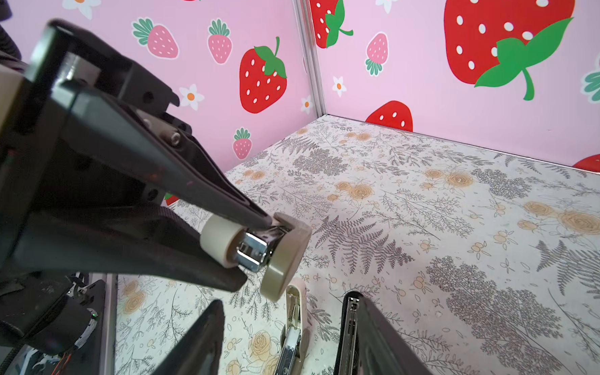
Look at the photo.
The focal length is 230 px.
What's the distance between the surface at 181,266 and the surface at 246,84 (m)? Best guess: 0.687 m.
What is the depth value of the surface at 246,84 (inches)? I'd say 26.9 in.
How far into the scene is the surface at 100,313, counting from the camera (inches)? The camera is 14.8 in from the surface at 100,313.
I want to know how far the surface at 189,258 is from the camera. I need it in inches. 3.7 in.
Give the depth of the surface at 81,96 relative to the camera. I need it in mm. The surface at 81,96 sits about 76 mm away.
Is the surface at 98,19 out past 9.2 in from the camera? yep
